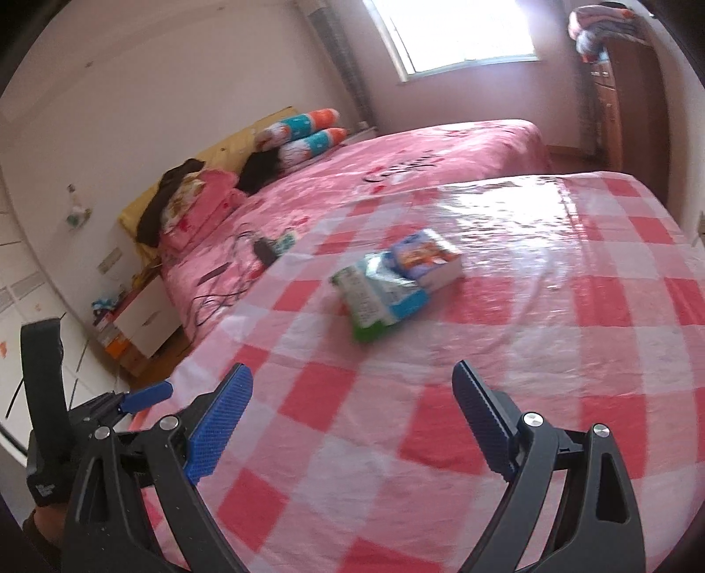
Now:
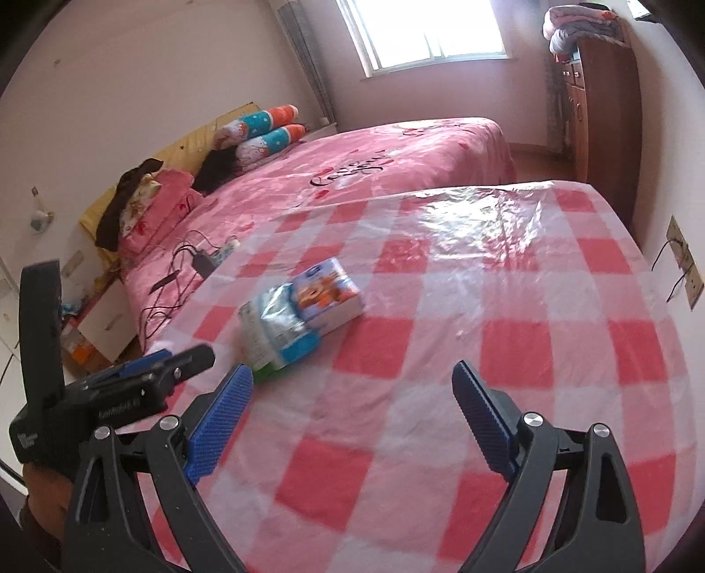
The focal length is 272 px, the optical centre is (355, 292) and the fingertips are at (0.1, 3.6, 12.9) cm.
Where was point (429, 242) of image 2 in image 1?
[507, 219]
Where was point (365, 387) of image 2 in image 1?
[480, 334]
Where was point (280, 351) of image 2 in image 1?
[391, 307]
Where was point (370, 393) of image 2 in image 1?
[487, 339]
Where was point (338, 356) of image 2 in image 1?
[448, 310]
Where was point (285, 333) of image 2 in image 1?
[397, 289]
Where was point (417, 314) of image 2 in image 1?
[513, 273]
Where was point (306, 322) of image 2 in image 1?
[416, 280]
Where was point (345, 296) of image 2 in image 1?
[451, 257]
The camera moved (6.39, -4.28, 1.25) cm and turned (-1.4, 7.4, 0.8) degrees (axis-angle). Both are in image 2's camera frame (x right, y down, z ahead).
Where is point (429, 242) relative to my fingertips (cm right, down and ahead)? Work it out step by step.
In image 1: (507, 219)
Lens distortion: too large to triangulate
Depth by eye ≈ 28.8 cm
Right of the camera ≈ 8.2 cm
Down from the camera ≈ -5.4 cm
From the fingertips = (right, down, depth) - fingertips = (8.2, -5.4, 28.8) - (0.1, 3.6, 12.9) = (8.1, -9.0, 15.9) cm
Between the fingers? no
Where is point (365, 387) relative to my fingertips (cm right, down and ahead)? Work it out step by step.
In image 1: (480, 334)
Lens distortion: too large to triangulate
Depth by eye ≈ 18.9 cm
Right of the camera ≈ 0.7 cm
Down from the camera ≈ 6.9 cm
From the fingertips = (right, down, depth) - fingertips = (0.7, 6.9, 18.9) - (0.1, 3.6, 12.9) = (0.6, 3.3, 6.0) cm
Between the fingers? no
